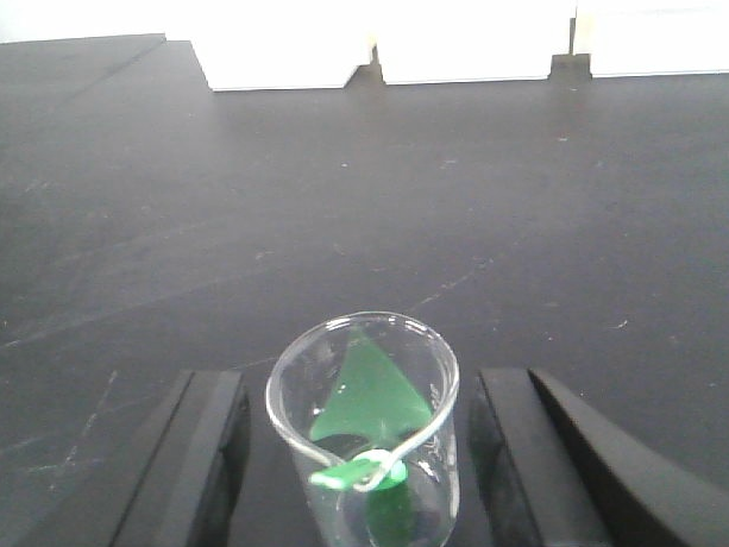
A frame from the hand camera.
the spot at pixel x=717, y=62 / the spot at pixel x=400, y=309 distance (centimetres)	30.8
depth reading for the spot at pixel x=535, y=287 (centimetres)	26.3
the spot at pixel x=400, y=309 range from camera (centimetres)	26.1
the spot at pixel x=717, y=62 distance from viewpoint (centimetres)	39.9
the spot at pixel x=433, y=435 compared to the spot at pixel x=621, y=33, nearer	spot at pixel x=433, y=435
